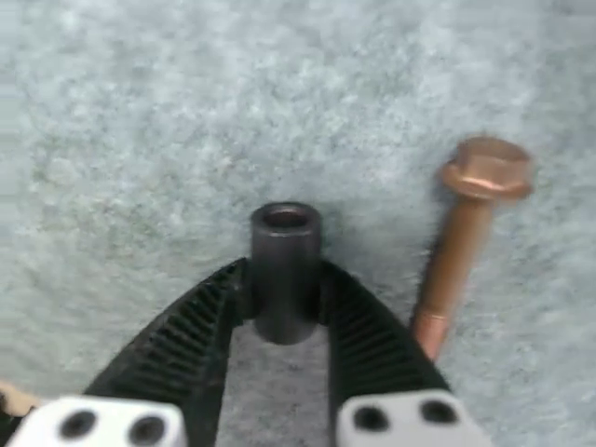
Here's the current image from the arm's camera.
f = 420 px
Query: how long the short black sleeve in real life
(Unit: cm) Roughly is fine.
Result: 4 cm or so.
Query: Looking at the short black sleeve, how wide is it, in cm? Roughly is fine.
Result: It's about 2 cm across.
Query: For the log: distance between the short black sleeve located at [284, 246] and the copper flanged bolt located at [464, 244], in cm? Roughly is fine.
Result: Best guess: 5 cm.
